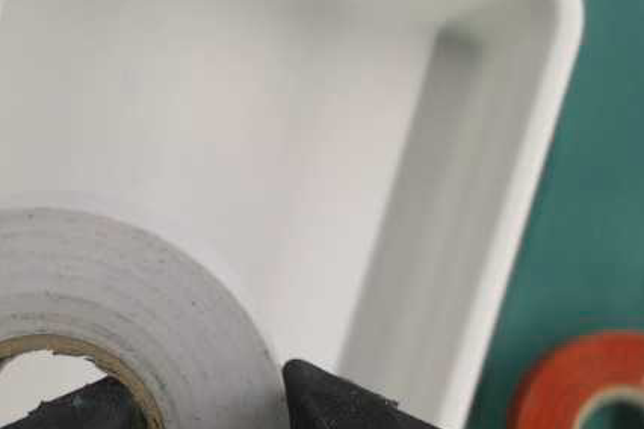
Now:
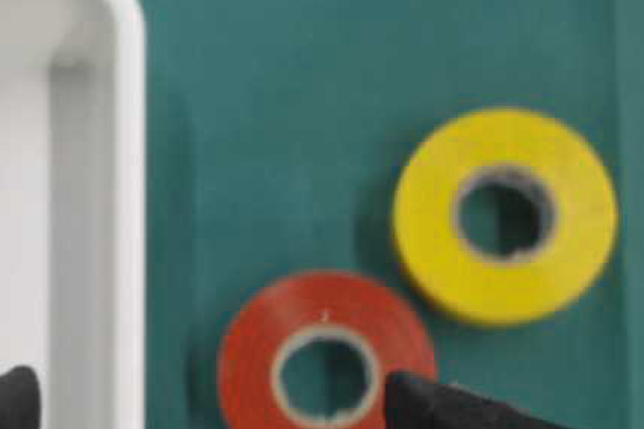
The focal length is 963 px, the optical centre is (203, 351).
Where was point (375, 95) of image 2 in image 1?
out of view
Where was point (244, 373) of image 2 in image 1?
[546, 418]
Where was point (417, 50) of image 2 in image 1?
out of view
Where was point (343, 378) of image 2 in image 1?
out of view
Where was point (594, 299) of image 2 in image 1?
out of view
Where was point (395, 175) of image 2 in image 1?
out of view
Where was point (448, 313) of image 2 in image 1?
out of view
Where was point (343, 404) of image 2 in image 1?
out of view
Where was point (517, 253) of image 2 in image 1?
out of view
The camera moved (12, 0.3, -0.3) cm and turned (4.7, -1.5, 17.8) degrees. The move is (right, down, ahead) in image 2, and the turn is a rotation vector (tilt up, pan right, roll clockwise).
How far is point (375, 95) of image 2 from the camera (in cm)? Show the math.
Match in image 1: out of view, so can't triangulate
Depth by eye ≈ 35.9 cm
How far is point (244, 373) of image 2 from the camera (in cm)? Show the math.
Match in image 1: (546, 418)
Lens distortion: small
Without the rotation = (546, 418) rotated by (-4.7, 1.5, -17.8) degrees = (592, 384)
Shift in x = 592 - 244 = 348 px
Pixels from centre = 592 - 203 = 389 px
Depth = (focal length · move right - pixels from centre · move ahead) / shift = (963 · 12 - 389 · (-0.3)) / 348 = (11556 - (-116.7)) / 348 = 11672.7 / 348 = 33.5 cm
